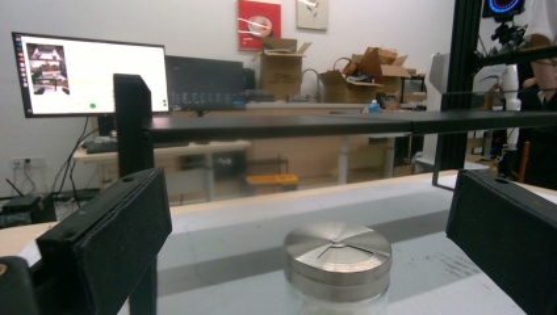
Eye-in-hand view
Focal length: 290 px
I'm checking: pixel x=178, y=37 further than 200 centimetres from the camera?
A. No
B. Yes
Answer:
B
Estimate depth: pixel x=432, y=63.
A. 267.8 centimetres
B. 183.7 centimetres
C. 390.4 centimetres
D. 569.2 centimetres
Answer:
A
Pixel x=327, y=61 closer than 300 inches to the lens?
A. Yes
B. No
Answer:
A
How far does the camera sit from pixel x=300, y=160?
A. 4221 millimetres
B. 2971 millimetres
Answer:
B
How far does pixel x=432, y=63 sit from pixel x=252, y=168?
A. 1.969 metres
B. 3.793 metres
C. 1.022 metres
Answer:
A
